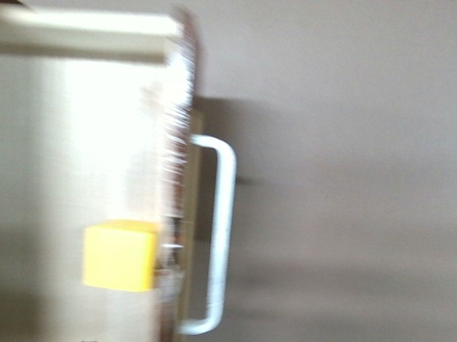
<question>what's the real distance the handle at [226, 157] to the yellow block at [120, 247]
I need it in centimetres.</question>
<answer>11.4</answer>
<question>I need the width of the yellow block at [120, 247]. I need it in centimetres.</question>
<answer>5.8</answer>
